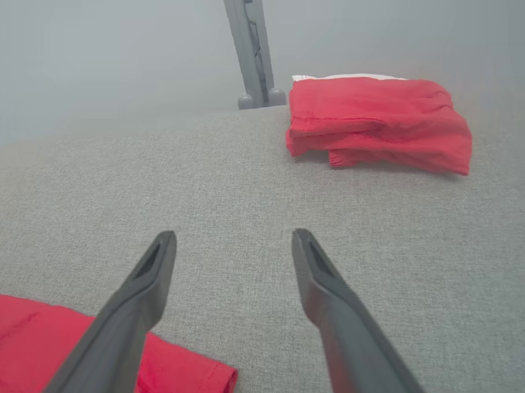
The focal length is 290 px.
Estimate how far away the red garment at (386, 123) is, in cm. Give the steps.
Actual size ≈ 14.6 cm
Opposite edges: (291, 117), (468, 129)
Apparent size = √((468 − 291)² + (129 − 117)²) = 177 px
Depth = focal length × actual size ÷ apparent size = 290 × 14.6 ÷ 177 = 23.9 cm
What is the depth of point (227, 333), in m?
0.209
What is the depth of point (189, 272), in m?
0.247
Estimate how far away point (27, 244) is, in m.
0.337
